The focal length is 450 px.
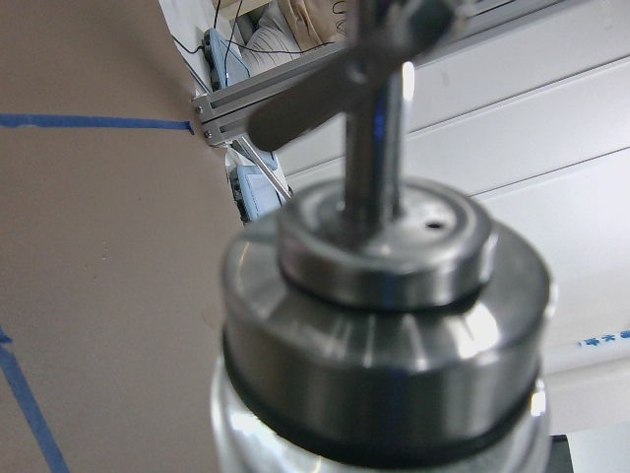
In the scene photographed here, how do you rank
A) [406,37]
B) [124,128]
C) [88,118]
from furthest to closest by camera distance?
[124,128]
[88,118]
[406,37]

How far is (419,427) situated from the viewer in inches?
4.95

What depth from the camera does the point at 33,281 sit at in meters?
0.287

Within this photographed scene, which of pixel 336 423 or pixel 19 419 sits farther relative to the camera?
pixel 19 419

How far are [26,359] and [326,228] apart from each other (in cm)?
22.5

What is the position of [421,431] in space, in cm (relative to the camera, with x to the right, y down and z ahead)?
(2.9, 5.4, 12.6)

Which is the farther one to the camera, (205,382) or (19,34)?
(205,382)

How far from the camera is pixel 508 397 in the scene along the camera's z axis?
0.462 feet

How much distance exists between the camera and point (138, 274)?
1.273 feet

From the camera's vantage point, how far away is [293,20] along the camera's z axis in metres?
1.506

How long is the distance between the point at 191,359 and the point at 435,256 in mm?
347

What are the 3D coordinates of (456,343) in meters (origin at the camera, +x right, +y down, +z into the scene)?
(0.039, 0.030, 0.127)

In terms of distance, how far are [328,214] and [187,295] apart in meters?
0.337

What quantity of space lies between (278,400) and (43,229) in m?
0.250

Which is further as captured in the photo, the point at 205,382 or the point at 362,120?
the point at 205,382

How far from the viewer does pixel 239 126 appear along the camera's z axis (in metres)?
0.583

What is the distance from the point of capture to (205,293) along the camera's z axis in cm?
48.5

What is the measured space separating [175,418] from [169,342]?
63 mm

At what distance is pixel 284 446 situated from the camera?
14.5cm

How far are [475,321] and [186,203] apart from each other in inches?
16.57

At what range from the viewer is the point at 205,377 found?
43.9cm

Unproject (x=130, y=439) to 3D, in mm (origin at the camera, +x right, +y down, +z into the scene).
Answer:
(-132, 145, 324)

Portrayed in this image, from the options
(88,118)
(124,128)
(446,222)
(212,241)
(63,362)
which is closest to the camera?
(446,222)
